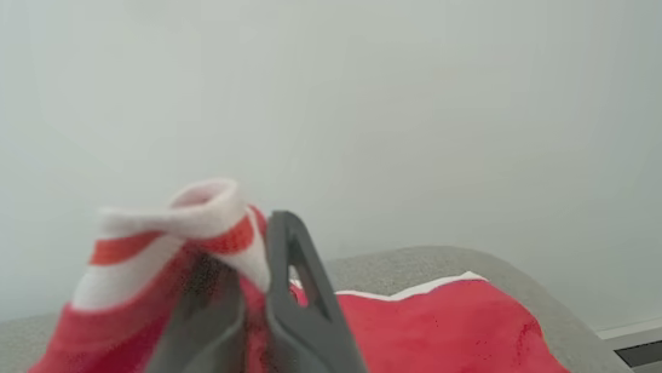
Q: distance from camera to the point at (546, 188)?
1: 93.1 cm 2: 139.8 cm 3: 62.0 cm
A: 3
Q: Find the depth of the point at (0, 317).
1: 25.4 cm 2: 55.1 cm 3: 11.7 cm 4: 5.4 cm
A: 2
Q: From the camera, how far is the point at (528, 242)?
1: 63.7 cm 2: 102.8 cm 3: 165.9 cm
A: 1
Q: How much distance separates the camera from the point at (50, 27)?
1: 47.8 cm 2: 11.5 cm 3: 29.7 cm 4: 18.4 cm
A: 1
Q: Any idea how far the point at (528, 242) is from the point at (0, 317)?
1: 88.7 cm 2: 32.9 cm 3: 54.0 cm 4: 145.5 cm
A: 3
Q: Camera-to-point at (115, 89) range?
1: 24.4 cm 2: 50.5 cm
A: 2
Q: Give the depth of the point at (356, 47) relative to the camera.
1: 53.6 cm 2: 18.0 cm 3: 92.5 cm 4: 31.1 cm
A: 1
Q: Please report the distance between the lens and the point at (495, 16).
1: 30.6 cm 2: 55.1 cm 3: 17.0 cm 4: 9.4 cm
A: 2
